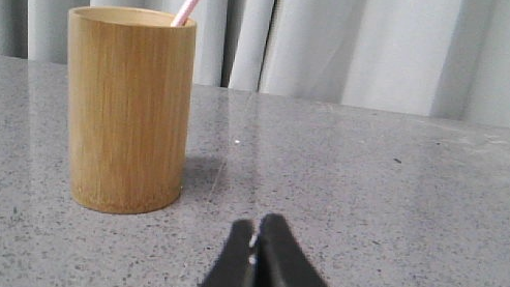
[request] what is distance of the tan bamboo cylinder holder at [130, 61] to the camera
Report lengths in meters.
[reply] about 0.311 meters
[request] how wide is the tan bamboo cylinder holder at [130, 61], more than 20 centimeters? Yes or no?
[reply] no
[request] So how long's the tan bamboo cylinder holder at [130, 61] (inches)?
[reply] about 5.8 inches
